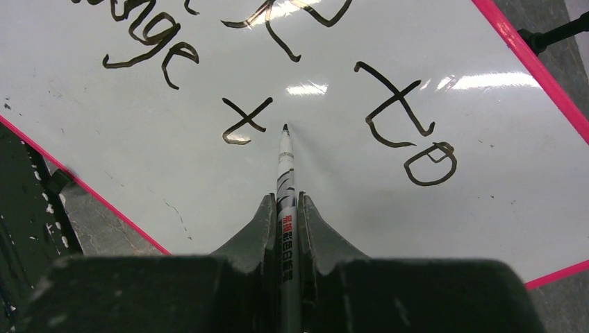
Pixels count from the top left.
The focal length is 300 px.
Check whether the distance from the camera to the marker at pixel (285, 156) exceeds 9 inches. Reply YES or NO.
NO.
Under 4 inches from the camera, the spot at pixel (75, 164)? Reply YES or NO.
NO.
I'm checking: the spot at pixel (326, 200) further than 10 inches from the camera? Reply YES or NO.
NO.
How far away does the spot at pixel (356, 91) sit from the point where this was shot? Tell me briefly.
It's 6.9 inches away.
